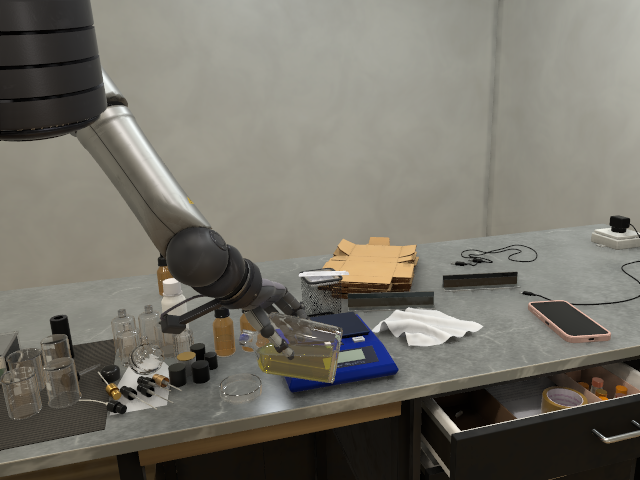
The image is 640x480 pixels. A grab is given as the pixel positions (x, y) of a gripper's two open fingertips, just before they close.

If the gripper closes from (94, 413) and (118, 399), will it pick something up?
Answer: No

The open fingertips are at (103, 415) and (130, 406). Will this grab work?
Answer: Yes

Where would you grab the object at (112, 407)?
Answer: [[105, 417], [126, 403]]

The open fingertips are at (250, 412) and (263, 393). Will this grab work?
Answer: No

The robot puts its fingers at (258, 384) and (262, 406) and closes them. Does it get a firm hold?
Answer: No

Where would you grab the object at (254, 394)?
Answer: [[234, 392], [248, 411]]

